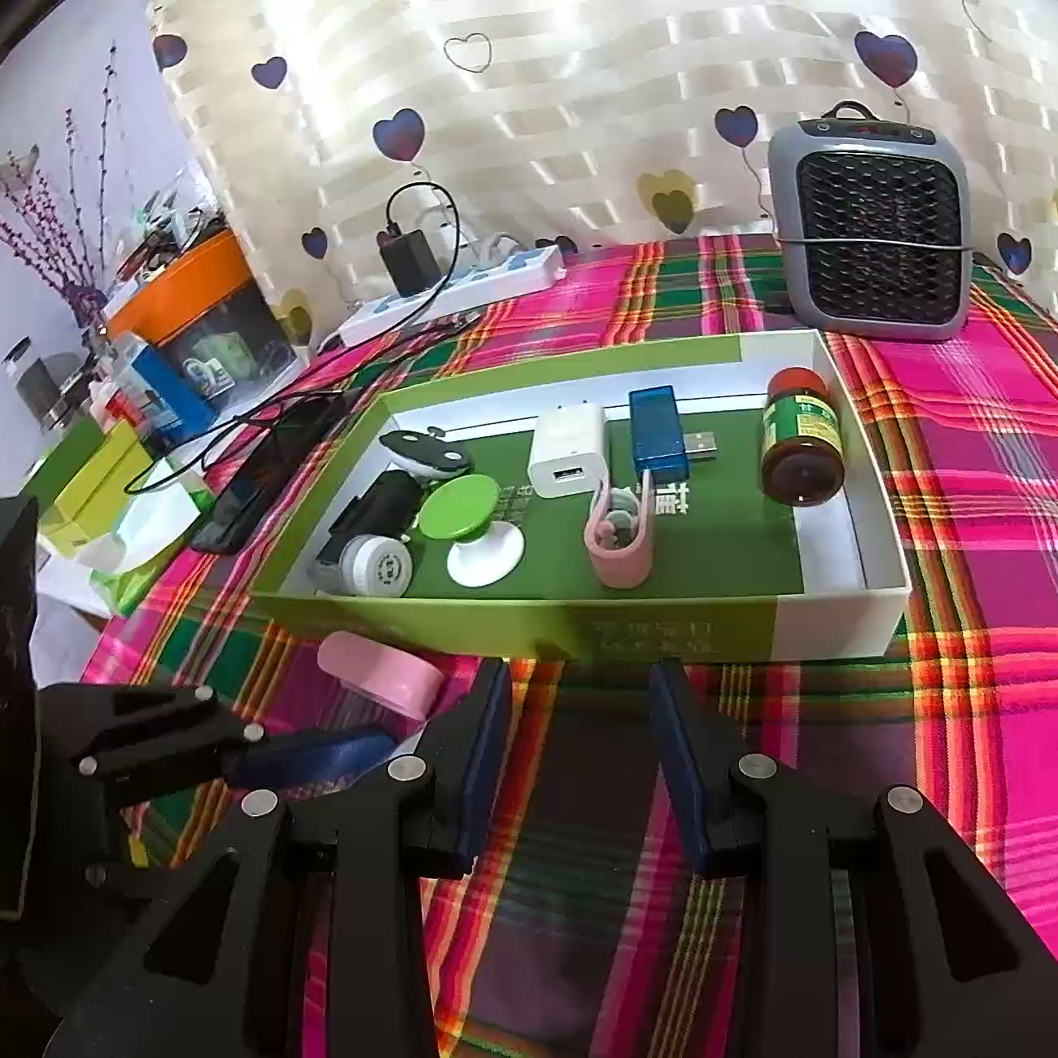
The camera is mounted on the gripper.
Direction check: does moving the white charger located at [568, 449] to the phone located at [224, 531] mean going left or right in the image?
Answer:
left
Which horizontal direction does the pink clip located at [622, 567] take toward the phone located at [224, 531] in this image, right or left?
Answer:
left
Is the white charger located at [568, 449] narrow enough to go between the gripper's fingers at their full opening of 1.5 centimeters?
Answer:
no
